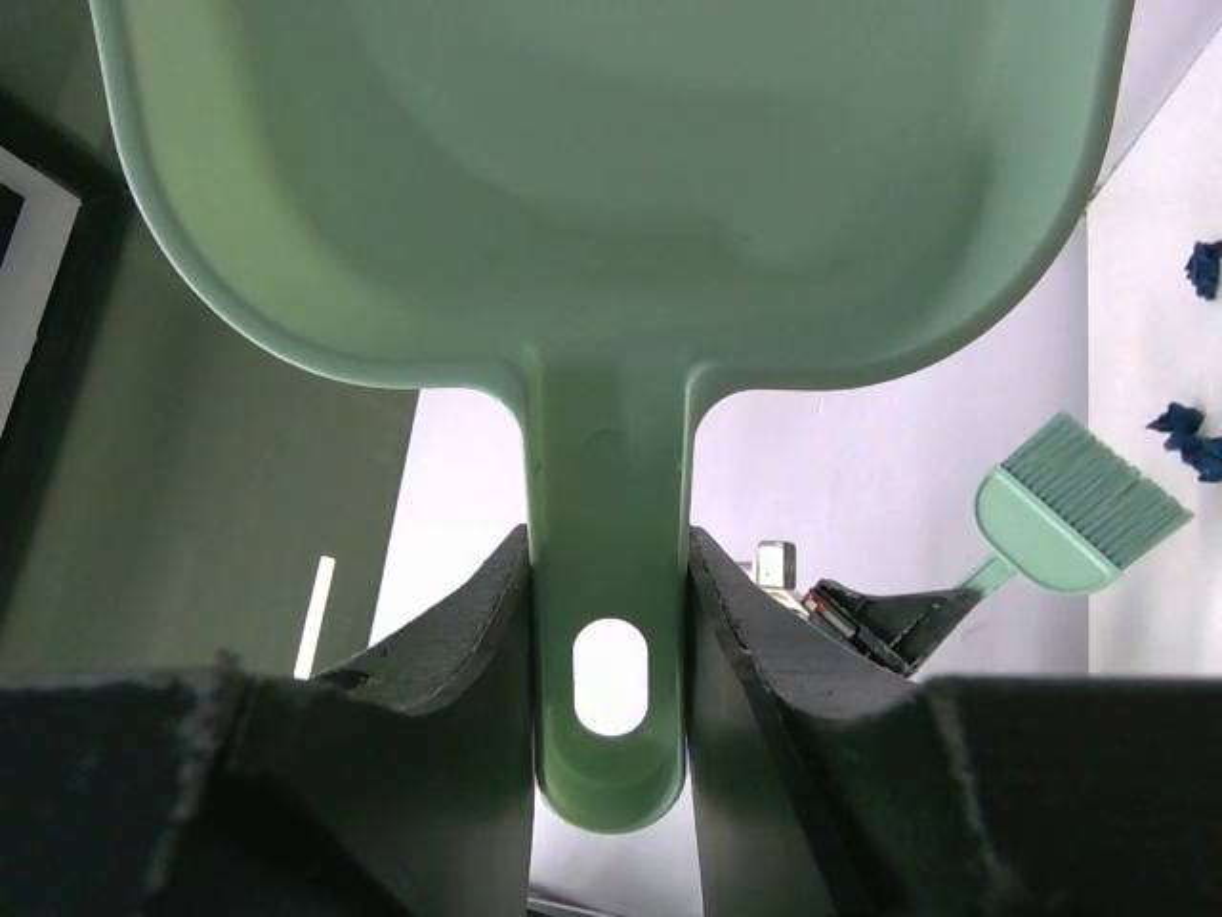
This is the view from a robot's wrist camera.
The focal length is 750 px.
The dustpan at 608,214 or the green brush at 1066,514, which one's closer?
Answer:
dustpan
